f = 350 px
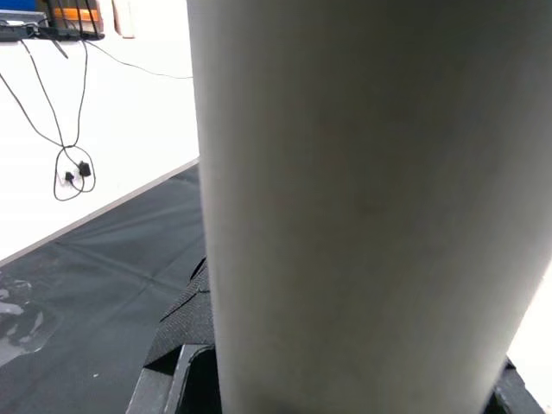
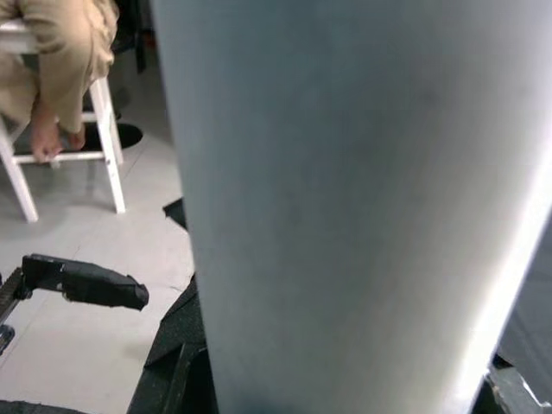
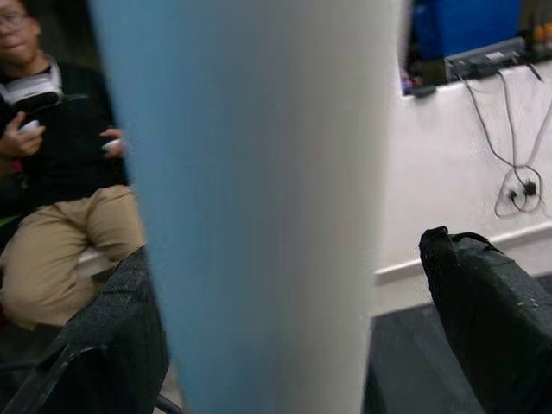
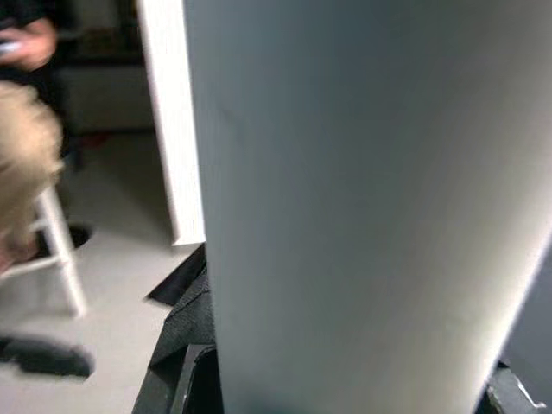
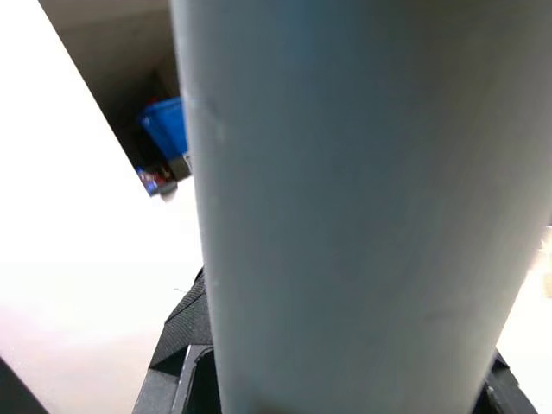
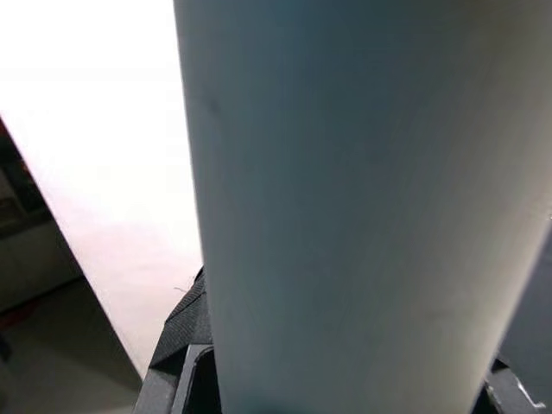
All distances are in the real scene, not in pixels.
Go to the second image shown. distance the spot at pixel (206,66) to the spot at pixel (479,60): 3.0 centimetres.
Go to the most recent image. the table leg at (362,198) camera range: 4.2 centimetres.
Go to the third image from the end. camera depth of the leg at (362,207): 4.4 centimetres.
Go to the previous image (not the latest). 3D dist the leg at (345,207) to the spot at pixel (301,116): 1.2 centimetres.
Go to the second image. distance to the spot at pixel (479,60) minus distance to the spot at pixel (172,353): -3.0 centimetres.
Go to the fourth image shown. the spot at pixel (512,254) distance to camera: 4.9 centimetres.
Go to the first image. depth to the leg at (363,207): 4.3 centimetres.
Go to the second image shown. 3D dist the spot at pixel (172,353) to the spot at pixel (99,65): 112.5 centimetres.
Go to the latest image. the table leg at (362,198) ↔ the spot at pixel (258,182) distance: 1.3 centimetres.
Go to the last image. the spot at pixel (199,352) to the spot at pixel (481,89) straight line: 6.1 centimetres.
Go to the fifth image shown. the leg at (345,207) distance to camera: 4.1 centimetres.
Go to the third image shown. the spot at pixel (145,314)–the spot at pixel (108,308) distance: 0.7 centimetres.
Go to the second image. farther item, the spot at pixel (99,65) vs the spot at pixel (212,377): The spot at pixel (99,65).
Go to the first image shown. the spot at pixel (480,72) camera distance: 3.6 centimetres.
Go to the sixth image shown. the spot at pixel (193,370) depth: 6.3 centimetres.
